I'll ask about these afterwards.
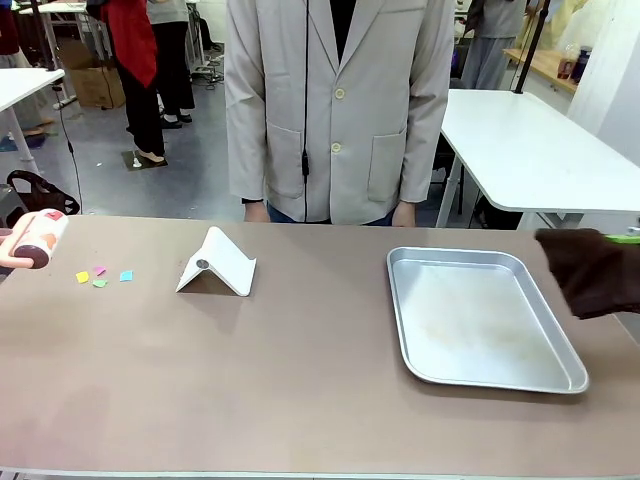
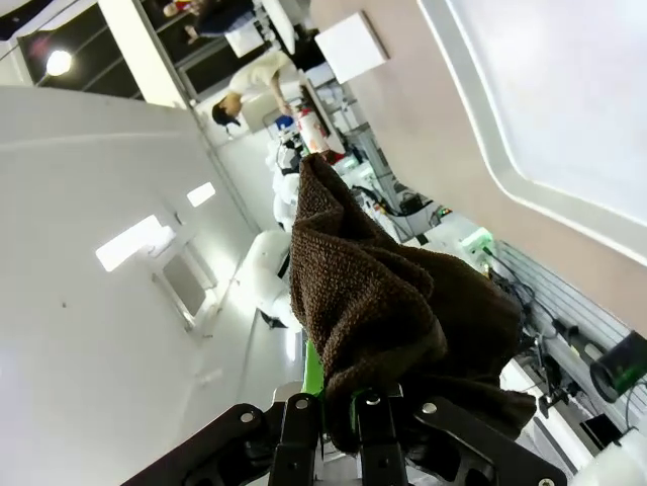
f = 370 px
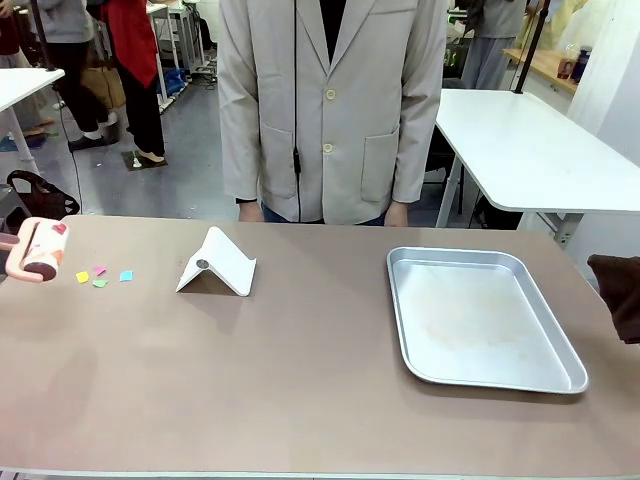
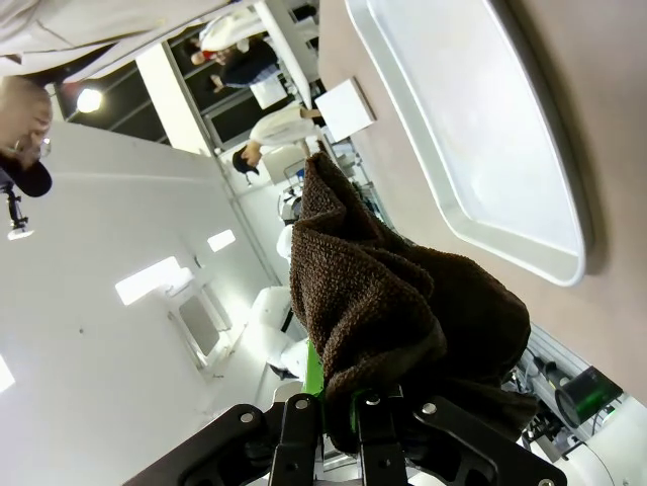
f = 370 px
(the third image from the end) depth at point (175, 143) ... 15.1 feet.
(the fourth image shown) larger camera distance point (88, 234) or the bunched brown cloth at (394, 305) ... Point (88, 234).
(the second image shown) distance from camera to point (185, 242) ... 11.9 feet.
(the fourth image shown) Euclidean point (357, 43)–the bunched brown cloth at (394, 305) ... 1.9 feet.
